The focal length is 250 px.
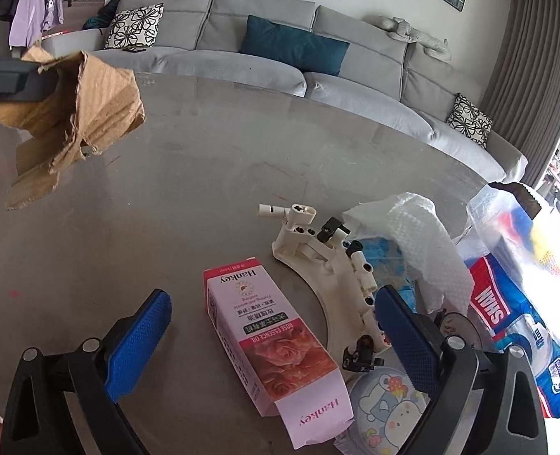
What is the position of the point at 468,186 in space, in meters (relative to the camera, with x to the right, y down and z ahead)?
(0.417, -0.087, 0.441)

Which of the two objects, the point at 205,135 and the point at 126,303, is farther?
the point at 205,135

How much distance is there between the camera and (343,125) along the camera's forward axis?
463 millimetres

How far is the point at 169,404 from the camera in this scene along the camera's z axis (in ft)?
0.28

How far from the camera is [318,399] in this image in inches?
3.04

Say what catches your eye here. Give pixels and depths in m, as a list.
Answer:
- pink Hankey carton [273,343]: 0.092 m

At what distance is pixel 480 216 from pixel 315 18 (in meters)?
1.90

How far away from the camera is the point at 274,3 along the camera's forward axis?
125.5 centimetres

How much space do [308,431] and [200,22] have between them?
2011 mm

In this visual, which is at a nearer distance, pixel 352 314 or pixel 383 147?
pixel 352 314

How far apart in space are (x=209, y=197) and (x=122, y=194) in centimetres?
7.4

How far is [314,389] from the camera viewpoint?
0.08 m

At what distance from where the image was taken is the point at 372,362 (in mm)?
105

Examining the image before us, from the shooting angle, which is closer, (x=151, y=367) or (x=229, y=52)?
(x=151, y=367)

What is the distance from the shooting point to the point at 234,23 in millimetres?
1282

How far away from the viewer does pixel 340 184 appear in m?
0.27

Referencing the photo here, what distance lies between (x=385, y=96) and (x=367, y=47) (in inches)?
18.97

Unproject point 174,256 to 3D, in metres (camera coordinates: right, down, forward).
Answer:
(-0.066, 0.018, 0.149)
